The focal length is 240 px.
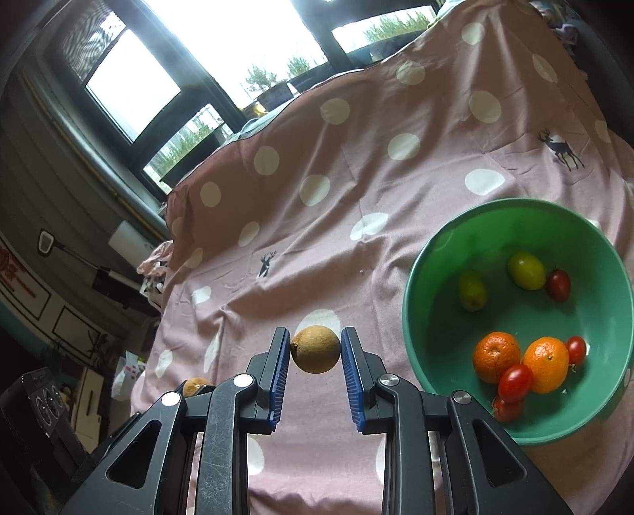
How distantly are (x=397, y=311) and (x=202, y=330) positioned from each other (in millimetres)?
350

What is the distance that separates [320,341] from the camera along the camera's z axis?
0.119 metres

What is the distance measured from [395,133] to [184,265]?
2.012 ft

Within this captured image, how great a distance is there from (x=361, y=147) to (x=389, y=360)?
15.63 inches

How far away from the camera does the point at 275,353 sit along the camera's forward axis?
0.096 m

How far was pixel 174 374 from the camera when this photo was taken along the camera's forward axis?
0.373 metres

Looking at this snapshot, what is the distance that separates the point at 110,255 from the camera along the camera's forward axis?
1035 mm

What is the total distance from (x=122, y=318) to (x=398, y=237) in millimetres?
2258

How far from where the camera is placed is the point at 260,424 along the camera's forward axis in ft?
0.218

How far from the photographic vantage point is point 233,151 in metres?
0.522

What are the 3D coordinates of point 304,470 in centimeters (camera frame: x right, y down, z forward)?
(-1.2, 20.0, 18.6)

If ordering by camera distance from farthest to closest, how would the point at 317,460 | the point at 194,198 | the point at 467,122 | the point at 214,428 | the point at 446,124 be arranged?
the point at 194,198, the point at 446,124, the point at 467,122, the point at 317,460, the point at 214,428

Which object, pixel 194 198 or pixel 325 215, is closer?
pixel 325 215

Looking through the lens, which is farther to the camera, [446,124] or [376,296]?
[446,124]

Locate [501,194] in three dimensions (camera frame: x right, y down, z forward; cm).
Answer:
(24.7, -10.3, 24.5)

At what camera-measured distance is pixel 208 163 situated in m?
0.555

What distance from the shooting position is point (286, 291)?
33.9 centimetres

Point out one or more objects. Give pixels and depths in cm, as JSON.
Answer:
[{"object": "yellow-green fruit", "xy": [526, 270], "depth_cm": 16.7}]
